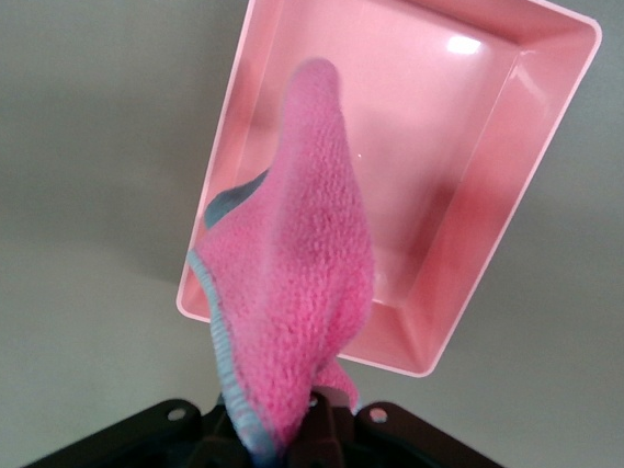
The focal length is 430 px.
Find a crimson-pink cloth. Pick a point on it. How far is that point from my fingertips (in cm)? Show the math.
Where the fingertips would meet: at (292, 368), depth ≈ 16.4 cm
Crimson-pink cloth: at (282, 266), depth ≈ 14.0 cm
Forward = object depth - fingertip depth = 14.0 - 16.4 = -2.4 cm
Right of the fingertips ≈ -0.2 cm
Down from the fingertips ≈ -4.2 cm
Total distance = √(forward² + right² + down²) = √((-2.4)² + (-0.2)² + (-4.2)²) = 4.8 cm
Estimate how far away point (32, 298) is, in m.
0.474
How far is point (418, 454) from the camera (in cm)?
9.4
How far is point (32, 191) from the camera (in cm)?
43.1
